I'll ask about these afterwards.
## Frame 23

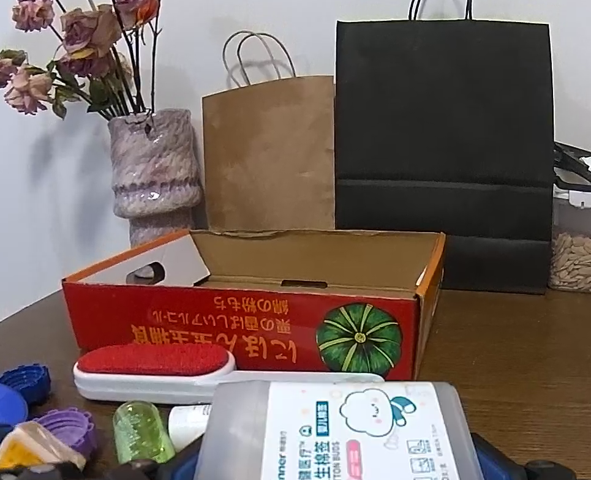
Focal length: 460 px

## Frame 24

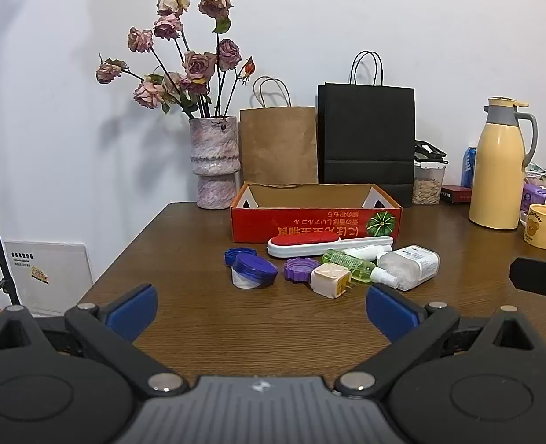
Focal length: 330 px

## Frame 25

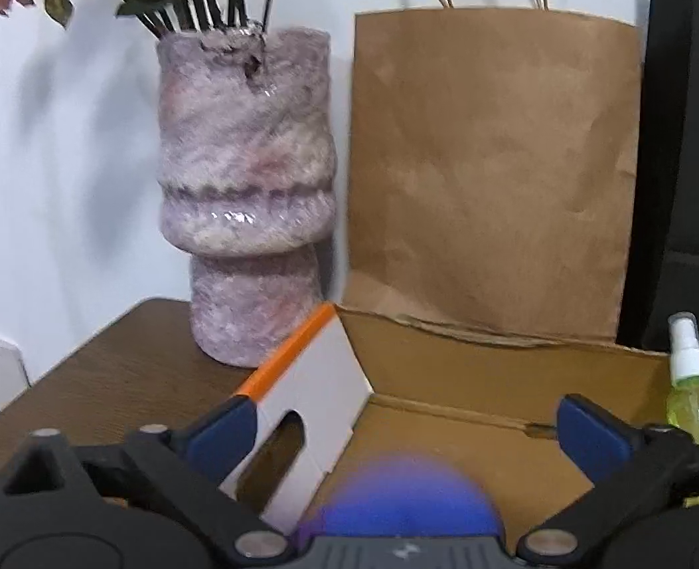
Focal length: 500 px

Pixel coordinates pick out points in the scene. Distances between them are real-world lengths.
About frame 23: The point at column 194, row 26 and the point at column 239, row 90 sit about 17.0 centimeters from each other.
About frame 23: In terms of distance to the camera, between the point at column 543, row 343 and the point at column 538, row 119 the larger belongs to the point at column 538, row 119.
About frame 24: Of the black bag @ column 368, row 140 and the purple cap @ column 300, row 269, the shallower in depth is the purple cap.
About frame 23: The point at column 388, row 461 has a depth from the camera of 10.5 centimeters.
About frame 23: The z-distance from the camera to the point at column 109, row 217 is 80.0 centimeters.
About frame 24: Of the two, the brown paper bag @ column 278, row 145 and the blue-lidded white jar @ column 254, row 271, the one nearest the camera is the blue-lidded white jar.
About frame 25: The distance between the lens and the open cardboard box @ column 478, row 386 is 30.0 centimeters.
